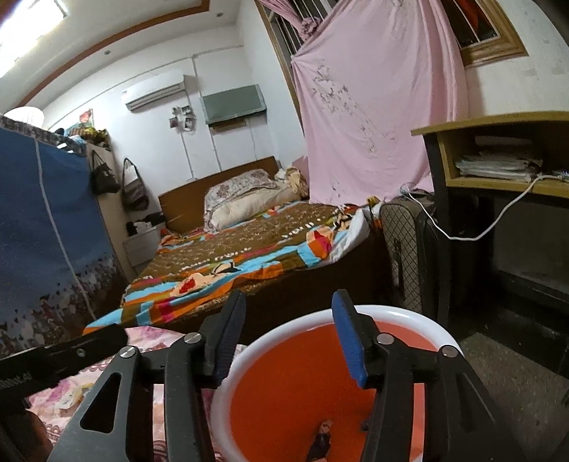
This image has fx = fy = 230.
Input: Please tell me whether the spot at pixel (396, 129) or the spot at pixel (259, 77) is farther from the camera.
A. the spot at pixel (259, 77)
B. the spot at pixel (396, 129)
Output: A.
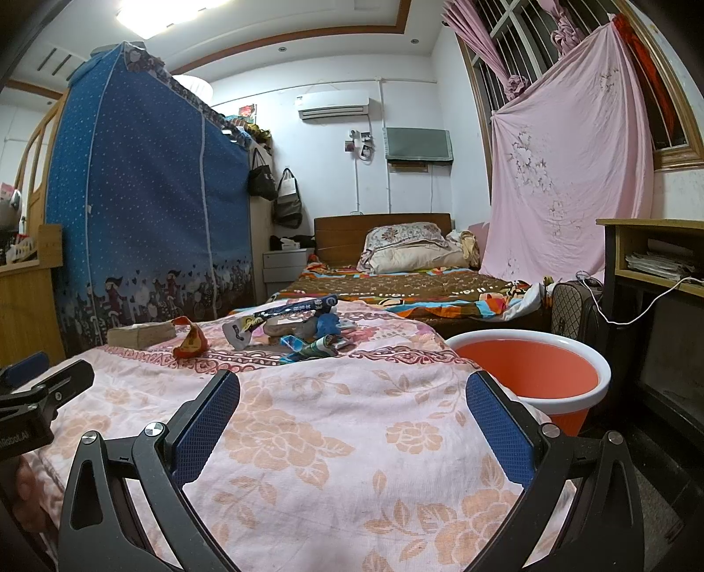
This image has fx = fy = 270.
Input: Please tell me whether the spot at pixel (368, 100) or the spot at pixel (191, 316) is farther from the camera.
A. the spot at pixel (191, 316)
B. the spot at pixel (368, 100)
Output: B.
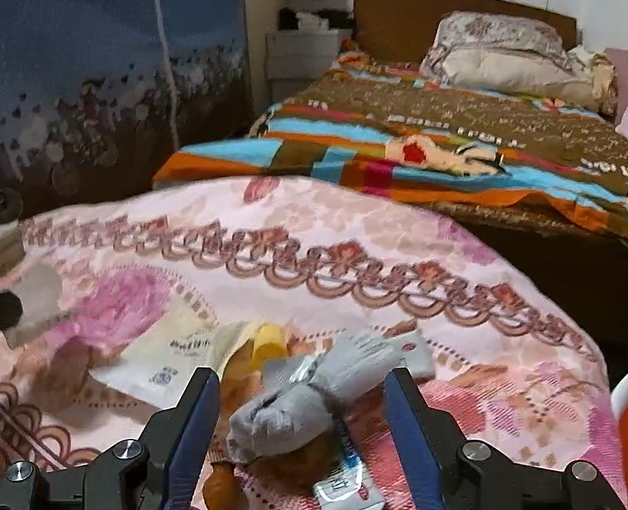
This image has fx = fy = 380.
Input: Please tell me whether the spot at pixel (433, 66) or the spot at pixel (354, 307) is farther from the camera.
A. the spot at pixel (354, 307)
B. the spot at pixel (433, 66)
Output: B.
